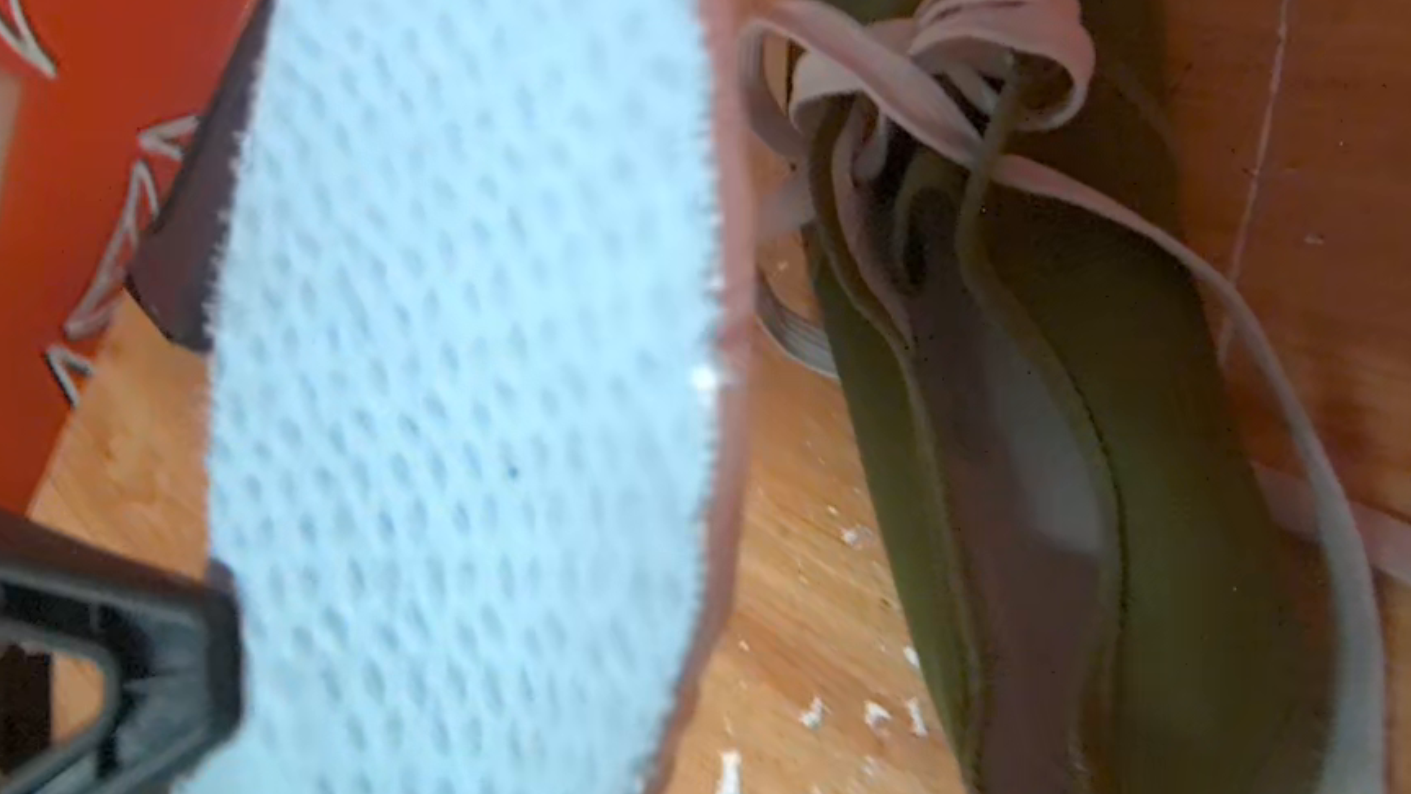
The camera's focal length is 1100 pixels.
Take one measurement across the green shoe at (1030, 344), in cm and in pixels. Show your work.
Real span ≈ 7.7 cm
Edge pixels: (847, 396), (1201, 297)
Span in the image = √((1201 − 847)² + (396 − 297)²) = 368 px
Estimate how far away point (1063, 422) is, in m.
0.218
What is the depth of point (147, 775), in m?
0.138
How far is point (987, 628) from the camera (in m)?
0.211
